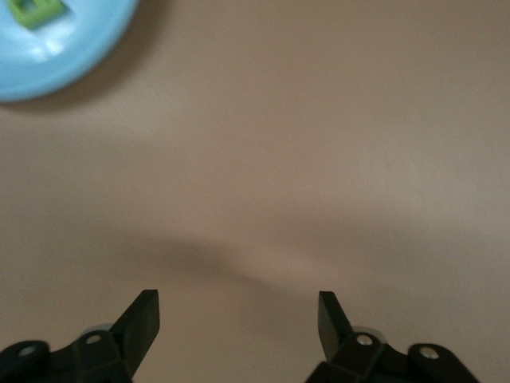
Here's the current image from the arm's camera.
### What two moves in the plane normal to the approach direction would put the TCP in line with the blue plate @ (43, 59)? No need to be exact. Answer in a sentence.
Relative to where the gripper currently aims, the blue plate lies 13 cm to the left and 15 cm up.

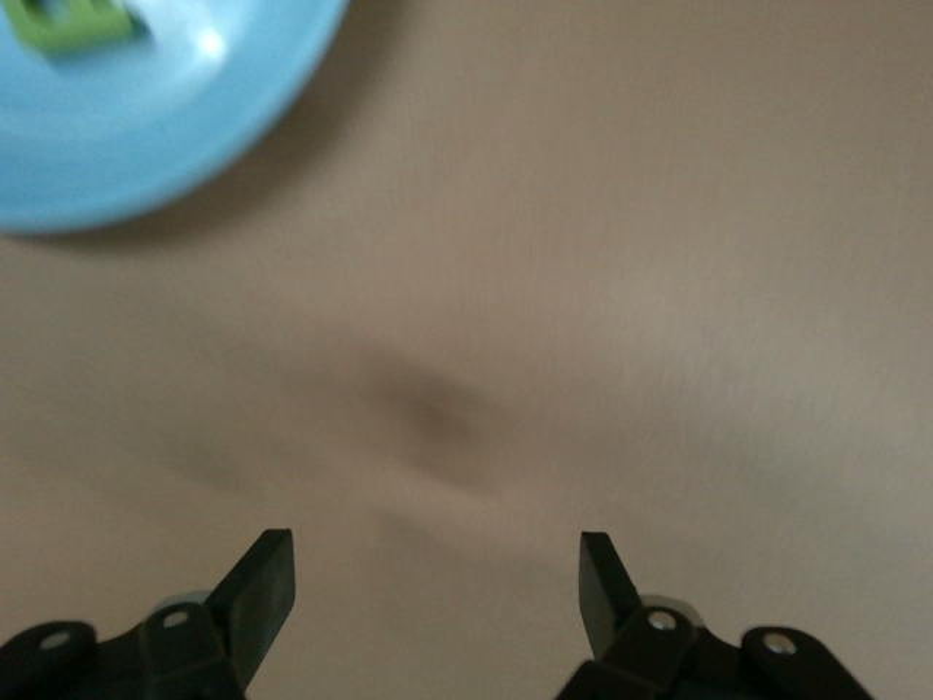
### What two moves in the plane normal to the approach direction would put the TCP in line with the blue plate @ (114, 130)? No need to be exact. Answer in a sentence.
Relative to where the gripper currently aims, the blue plate lies 9 cm to the left and 13 cm up.

